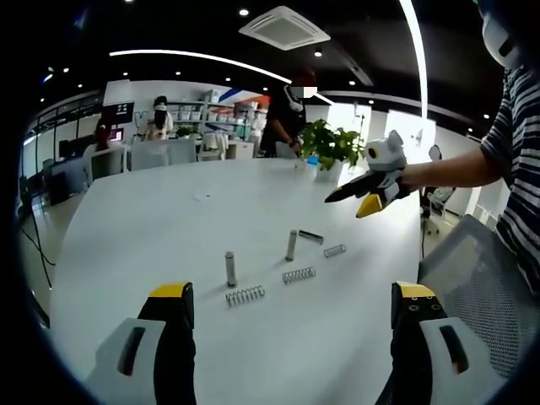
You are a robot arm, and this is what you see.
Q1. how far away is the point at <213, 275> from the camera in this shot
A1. That's 240mm.

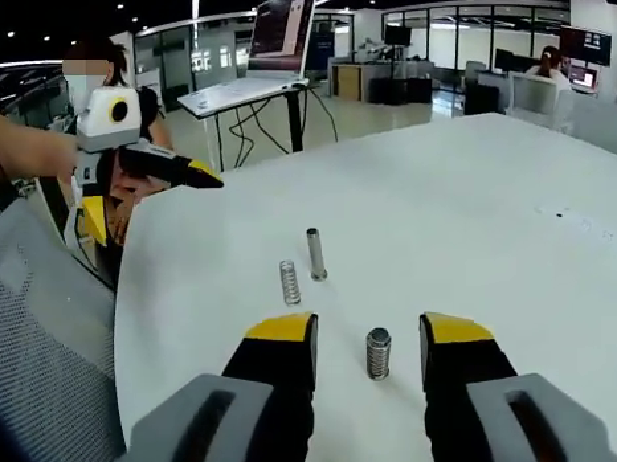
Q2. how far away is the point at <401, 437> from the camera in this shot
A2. That's 149mm.

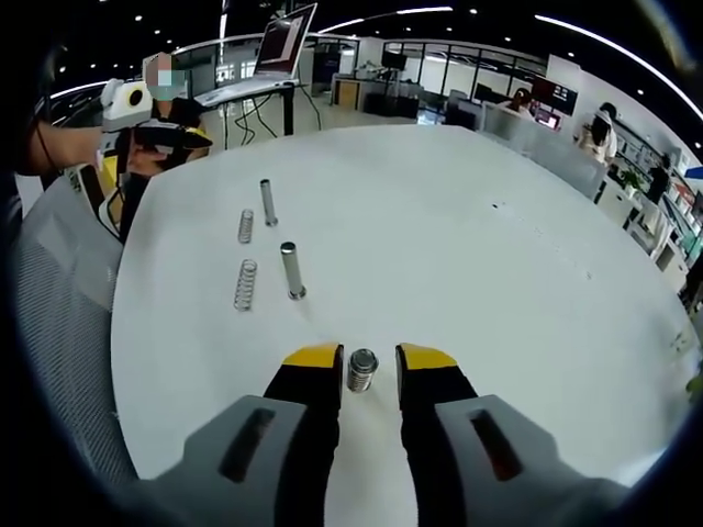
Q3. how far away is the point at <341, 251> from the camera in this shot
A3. That's 262mm.

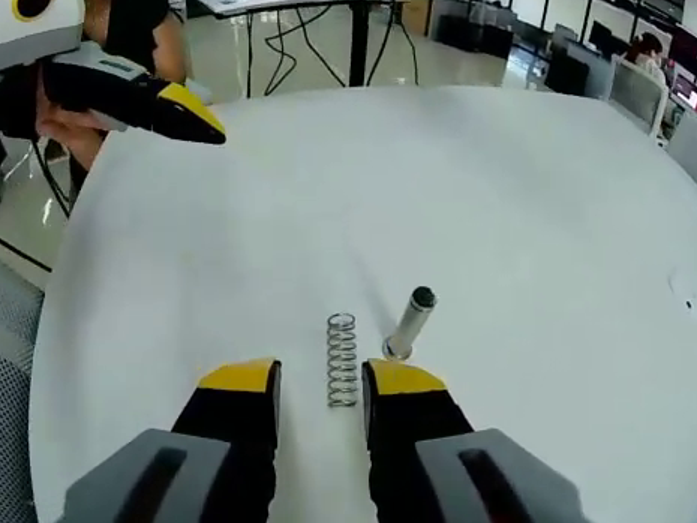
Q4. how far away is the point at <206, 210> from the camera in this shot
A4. That's 239mm.

